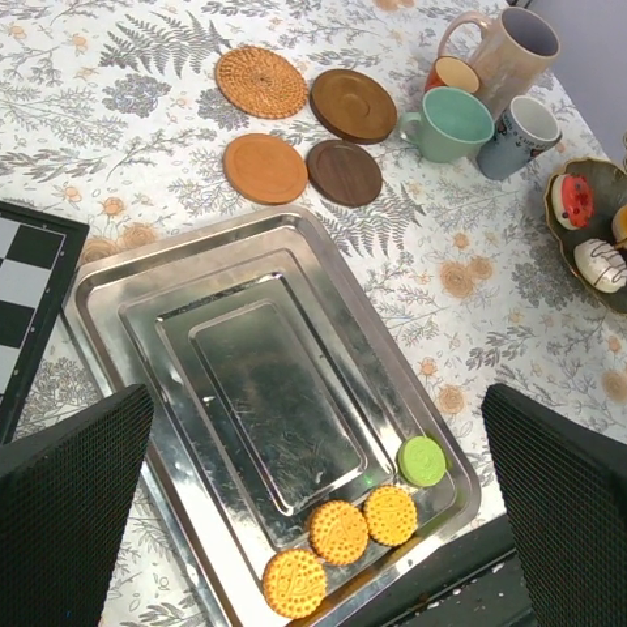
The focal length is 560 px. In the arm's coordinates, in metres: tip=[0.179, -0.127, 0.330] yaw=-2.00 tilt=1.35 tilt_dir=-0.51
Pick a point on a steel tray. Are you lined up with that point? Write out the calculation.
Steel tray: at (162, 281)
Where the gripper would land if lowered straight down: (182, 525)
Error right in the picture ~ -0.040 m
Error up in the picture ~ 0.204 m
Picture right, in the arm's axes = (cos(yaw), sin(yaw)) = (cos(-2.00), sin(-2.00)) = (-0.416, -0.909)
Picture up, in the arm's axes = (-sin(yaw), cos(yaw)) = (0.909, -0.416)
Move = error right * picture right + error up * picture up = -0.040 * (-0.416, -0.909) + 0.204 * (0.909, -0.416) = (0.202, -0.049) m
New position = tip + move = (0.179, -0.127) + (0.202, -0.049) = (0.381, -0.176) m
Distance to move = sqrt(0.202**2 + (-0.049)**2) = 0.208 m
Lined up (within 0.02 m)? 0.208 >= 0.02, so no
